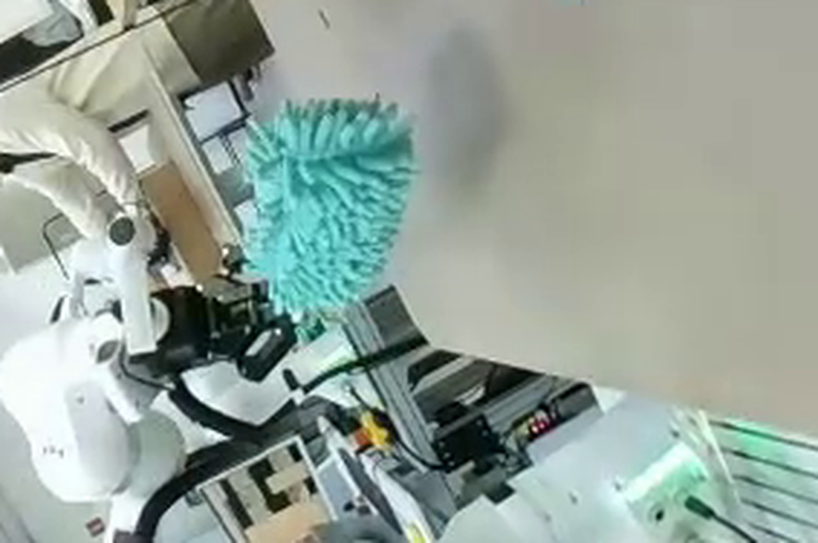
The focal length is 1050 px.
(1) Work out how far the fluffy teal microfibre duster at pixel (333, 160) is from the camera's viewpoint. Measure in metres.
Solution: That's 0.680 metres.
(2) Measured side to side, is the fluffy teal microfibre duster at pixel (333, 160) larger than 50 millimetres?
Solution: Yes
